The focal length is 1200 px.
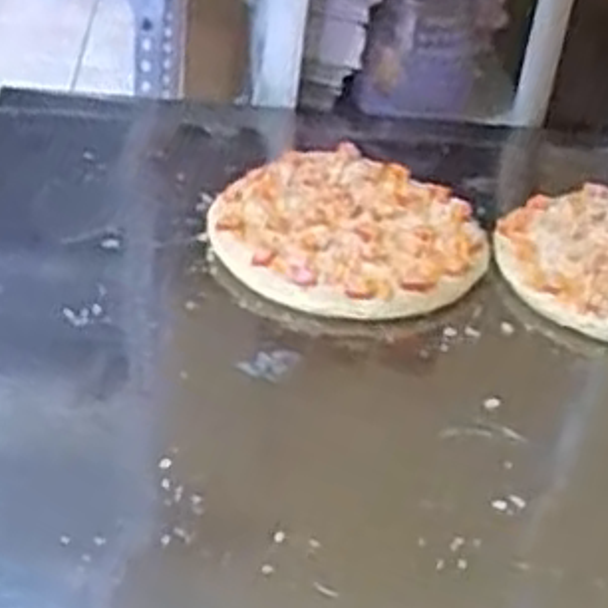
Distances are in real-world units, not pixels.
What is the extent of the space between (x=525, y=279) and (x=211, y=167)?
0.906ft

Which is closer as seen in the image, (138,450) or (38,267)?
(138,450)

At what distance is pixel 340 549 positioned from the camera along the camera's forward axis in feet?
2.129

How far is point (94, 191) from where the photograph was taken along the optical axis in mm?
971

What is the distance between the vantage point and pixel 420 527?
0.663 meters

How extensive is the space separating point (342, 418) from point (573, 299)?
20.4 cm

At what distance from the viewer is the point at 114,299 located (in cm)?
82.7

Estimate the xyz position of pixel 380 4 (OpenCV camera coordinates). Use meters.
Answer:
(0.070, -0.274, 1.113)

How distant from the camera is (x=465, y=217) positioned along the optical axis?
0.913 m

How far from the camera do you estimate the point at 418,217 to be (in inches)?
35.79

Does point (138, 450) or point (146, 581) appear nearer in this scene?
point (146, 581)

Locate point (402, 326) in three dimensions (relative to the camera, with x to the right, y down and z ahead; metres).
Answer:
(0.068, 0.016, 0.831)

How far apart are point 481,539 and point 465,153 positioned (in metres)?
0.463

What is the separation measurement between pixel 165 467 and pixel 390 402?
16.2 centimetres

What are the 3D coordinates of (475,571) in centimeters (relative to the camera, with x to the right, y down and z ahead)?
(9.3, 14.5, 65.0)

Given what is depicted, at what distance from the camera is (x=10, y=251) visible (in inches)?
35.04

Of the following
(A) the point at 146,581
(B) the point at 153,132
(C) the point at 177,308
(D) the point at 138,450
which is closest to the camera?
(A) the point at 146,581

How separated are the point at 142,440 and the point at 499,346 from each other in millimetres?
265

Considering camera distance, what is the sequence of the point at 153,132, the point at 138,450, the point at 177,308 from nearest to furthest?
the point at 138,450 < the point at 177,308 < the point at 153,132

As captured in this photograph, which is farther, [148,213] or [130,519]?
[148,213]

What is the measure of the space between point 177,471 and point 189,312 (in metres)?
0.170

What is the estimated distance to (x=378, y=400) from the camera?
769 millimetres

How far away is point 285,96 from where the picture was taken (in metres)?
1.178
